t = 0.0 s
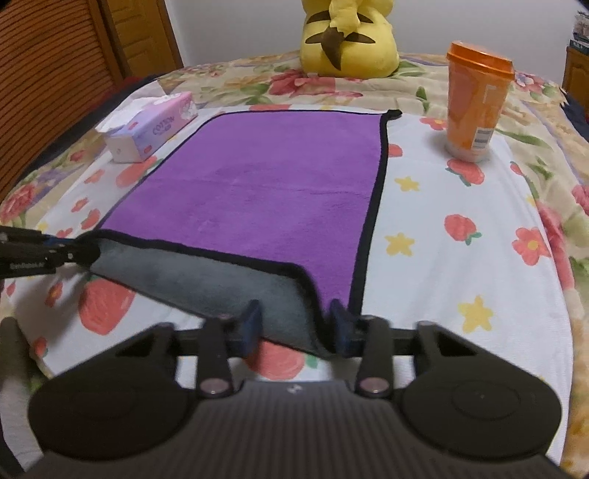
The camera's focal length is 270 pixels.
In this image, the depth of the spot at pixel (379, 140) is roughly 30.4 centimetres.
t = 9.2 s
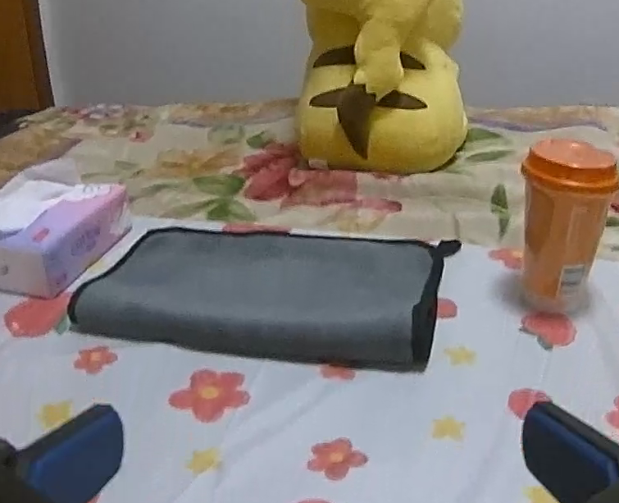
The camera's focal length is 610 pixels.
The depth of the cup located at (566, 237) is 44.9 centimetres.
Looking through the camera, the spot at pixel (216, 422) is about 39.5 centimetres away.
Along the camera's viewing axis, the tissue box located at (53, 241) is 53.6 centimetres out.
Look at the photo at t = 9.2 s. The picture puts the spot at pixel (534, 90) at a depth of 168.7 centimetres.
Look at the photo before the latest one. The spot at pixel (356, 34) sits 45.2 centimetres from the camera.
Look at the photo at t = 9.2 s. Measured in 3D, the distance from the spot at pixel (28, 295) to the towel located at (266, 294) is 24.3 centimetres.
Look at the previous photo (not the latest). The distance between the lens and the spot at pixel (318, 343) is 15.4 centimetres.
